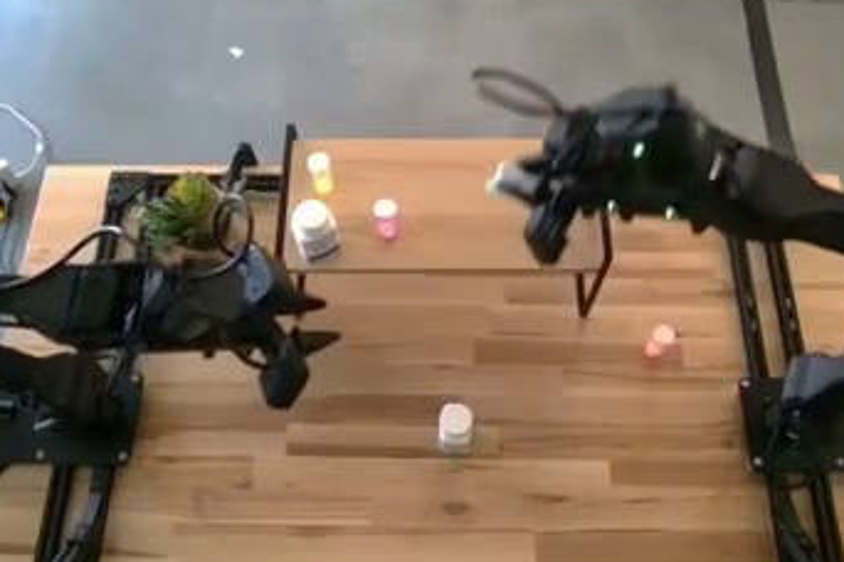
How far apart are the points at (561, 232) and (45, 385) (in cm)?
59.6
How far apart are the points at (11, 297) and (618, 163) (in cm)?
56.4
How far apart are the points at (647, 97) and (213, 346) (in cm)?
46.5
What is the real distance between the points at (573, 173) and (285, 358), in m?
0.327
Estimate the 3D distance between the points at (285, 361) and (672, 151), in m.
0.406
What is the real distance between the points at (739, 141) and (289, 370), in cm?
46.2
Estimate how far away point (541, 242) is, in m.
0.739
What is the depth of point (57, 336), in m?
0.708
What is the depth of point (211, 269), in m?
0.696
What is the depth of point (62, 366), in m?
0.896
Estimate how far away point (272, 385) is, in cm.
77.9
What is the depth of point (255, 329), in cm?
78.1
